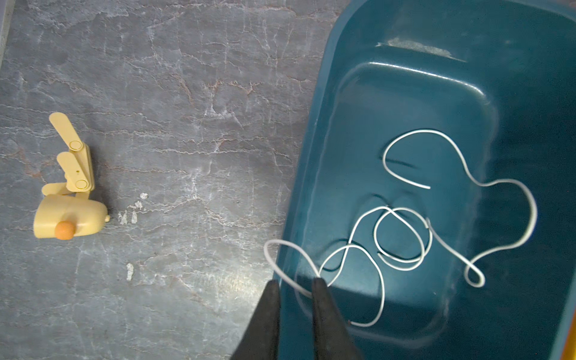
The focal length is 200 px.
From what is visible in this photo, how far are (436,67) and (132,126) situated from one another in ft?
0.871

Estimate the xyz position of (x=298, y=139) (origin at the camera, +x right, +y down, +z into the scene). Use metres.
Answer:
(0.006, -0.031, 0.180)

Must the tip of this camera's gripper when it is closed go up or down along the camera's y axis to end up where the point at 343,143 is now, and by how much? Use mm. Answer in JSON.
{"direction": "up", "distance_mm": 78}

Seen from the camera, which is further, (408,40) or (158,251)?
(158,251)

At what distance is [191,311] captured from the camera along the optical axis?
0.620ft

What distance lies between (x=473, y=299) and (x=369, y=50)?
197 millimetres

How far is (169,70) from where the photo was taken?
184 mm

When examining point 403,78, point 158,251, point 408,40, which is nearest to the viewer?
point 408,40

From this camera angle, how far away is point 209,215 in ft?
0.609

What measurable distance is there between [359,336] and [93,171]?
0.904ft

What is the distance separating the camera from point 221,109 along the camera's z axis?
0.182 meters

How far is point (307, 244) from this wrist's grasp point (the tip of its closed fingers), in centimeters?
8.3

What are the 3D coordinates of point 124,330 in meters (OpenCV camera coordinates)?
(-0.160, 0.136, 0.192)

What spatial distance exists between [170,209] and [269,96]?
0.436 ft

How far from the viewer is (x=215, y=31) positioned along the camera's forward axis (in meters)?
0.181

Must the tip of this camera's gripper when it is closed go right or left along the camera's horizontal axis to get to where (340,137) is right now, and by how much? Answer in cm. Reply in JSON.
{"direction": "right", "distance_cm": 4.2}

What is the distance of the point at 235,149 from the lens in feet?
0.600

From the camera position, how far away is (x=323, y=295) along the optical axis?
3.14 inches

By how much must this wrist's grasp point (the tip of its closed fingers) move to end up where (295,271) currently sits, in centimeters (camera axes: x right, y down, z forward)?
(0.4, 2.5, 8.2)

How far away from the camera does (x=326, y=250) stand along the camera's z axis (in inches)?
6.95

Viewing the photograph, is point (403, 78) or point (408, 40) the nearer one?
point (408, 40)

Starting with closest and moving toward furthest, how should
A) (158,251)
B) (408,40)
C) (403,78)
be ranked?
(408,40) < (403,78) < (158,251)

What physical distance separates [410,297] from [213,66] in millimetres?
258

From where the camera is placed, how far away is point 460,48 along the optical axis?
0.141 m

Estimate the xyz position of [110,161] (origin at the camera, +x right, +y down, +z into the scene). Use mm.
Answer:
(-168, -14, 188)

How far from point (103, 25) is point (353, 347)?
288mm
